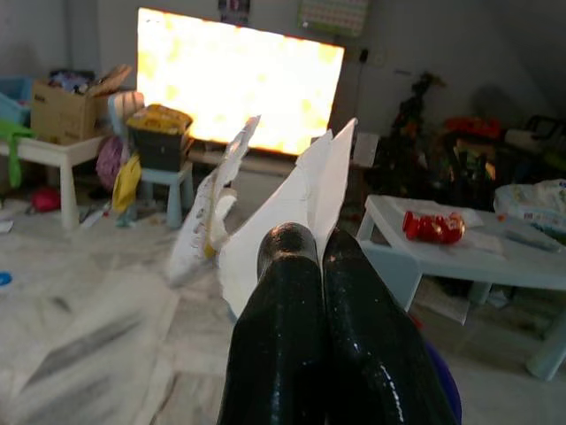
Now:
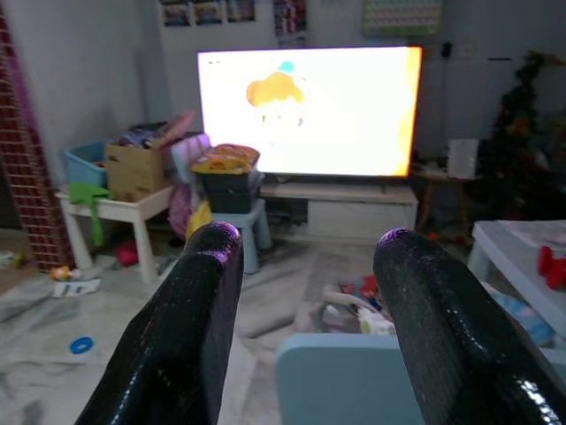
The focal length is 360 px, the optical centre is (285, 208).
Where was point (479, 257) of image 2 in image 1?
[367, 220]
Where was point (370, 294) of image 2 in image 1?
hidden
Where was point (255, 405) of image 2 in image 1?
[179, 329]
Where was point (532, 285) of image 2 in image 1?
[398, 238]
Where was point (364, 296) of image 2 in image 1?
hidden
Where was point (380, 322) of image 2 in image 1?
hidden
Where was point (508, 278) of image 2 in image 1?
[384, 234]
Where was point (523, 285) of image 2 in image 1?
[392, 239]
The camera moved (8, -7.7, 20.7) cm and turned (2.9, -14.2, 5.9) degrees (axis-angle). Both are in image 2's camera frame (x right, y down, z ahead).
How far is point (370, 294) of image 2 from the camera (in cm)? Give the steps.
In image 1: hidden, so can't triangulate
Depth by eye ≈ 125.3 cm
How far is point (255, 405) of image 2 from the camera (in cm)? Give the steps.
In image 1: (179, 329)
Lens distortion: small
Without the rotation = (179, 329) rotated by (-2.9, 14.2, -5.9) degrees = (283, 350)
Parallax in y = 350 - 405 = -55 px
Pixels from centre = 350 - 208 = 142 px
Depth = (focal length × move down - pixels from centre × move ahead) / parallax = (360 × (-7.7) - 142 × 20.7) / (-55) = (-2772 - 2939.4) / (-55) = -5711.4 / (-55) = 103.8 cm
